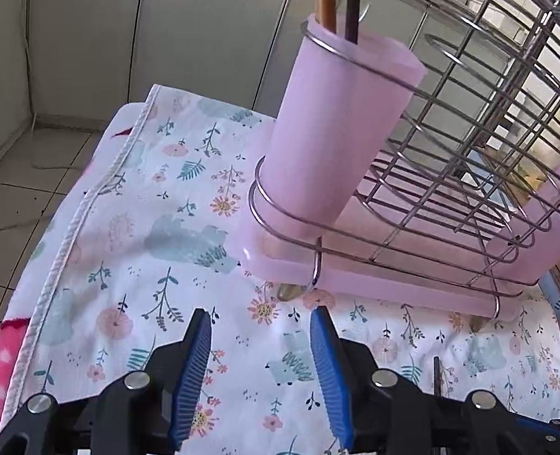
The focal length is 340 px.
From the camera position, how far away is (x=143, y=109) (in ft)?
0.938

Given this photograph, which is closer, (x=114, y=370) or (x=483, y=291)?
(x=114, y=370)

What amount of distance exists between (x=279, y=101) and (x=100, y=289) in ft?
3.000

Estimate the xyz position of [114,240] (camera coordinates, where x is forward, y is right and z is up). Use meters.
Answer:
(0.201, -0.108, -0.009)

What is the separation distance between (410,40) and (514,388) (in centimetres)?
94.5

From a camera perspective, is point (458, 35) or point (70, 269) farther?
point (458, 35)

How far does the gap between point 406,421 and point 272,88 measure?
100.1cm

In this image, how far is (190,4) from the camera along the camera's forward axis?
0.732 meters

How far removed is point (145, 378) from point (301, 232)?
5.73 inches

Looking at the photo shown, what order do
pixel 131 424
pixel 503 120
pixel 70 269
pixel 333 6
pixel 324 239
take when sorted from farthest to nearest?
1. pixel 503 120
2. pixel 324 239
3. pixel 70 269
4. pixel 333 6
5. pixel 131 424

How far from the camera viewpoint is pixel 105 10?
2.286 feet

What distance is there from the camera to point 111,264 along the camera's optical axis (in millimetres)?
196

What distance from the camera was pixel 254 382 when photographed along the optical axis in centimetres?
18.0

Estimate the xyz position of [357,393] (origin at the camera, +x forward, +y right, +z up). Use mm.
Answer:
(75, 20, -41)

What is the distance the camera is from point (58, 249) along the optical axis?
180 mm

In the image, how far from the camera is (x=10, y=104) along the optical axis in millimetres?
735

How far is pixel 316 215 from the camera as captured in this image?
0.643 ft

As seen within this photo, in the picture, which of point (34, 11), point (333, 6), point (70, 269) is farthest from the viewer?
point (34, 11)

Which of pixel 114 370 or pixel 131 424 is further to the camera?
pixel 114 370

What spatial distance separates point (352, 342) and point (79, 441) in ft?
0.272

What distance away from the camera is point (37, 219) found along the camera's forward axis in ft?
2.340

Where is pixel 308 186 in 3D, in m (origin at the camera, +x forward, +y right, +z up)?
(0.180, 0.015, 0.022)

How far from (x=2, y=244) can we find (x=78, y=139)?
1.559 ft
